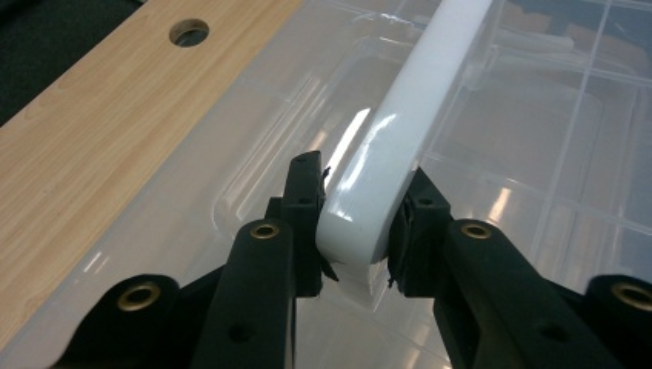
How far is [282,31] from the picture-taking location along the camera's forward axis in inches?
16.22

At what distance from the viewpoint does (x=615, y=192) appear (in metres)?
0.32

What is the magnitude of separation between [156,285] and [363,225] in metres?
0.05

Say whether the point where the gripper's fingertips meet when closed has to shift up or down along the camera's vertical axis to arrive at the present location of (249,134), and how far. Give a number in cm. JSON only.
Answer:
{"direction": "up", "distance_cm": 5.5}

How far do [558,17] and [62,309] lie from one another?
62.3 cm

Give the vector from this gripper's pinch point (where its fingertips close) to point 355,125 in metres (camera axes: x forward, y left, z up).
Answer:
(0.243, -0.022, 0.065)

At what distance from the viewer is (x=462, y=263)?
2.72 inches

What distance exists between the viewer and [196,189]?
32.3 cm

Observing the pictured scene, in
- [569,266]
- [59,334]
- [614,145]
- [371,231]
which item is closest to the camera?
[371,231]

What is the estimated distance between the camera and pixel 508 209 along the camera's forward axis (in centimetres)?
31.4

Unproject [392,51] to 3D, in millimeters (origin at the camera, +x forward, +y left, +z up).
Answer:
(399, -80, 160)

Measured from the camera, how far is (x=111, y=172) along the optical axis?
1.085 feet

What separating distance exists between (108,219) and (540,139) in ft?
1.43

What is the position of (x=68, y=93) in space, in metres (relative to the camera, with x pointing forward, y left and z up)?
(0.372, 0.290, 0.103)

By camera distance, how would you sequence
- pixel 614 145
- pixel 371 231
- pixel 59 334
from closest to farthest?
pixel 371 231, pixel 59 334, pixel 614 145

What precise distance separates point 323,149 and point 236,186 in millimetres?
95

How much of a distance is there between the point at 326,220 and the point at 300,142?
0.875ft

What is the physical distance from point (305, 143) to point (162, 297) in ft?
0.96

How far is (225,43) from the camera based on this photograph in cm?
40.4

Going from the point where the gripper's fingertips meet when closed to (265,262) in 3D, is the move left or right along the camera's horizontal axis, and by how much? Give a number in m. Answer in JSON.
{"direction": "left", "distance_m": 0.022}

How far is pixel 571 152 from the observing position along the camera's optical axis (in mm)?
339

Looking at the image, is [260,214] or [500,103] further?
[500,103]

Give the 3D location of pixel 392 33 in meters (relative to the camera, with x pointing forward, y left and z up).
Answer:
(0.411, -0.082, 0.188)

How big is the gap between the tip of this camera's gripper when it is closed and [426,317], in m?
0.21

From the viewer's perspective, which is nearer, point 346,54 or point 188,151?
point 188,151

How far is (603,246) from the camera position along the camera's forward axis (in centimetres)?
30.1

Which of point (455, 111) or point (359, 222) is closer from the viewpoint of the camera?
point (359, 222)
